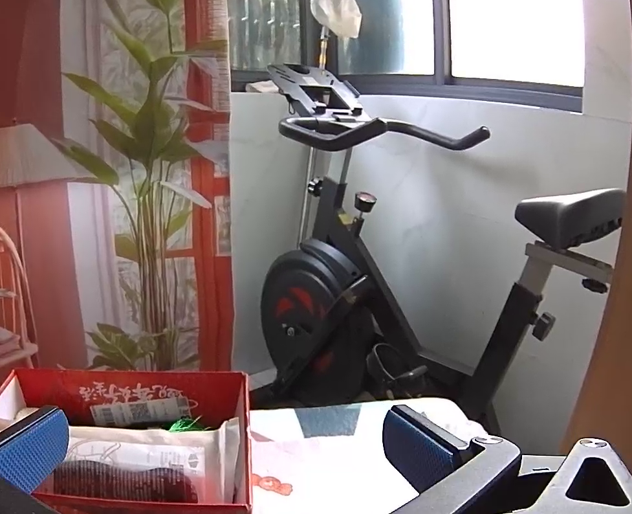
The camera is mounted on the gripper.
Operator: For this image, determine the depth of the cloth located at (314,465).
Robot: about 60.8 cm
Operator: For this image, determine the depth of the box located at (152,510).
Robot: about 35.1 cm
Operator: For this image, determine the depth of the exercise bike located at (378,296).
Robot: about 121.0 cm
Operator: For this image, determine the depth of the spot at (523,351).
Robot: about 116.8 cm
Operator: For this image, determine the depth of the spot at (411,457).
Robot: about 11.7 cm
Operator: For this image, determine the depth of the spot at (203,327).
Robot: about 119.6 cm
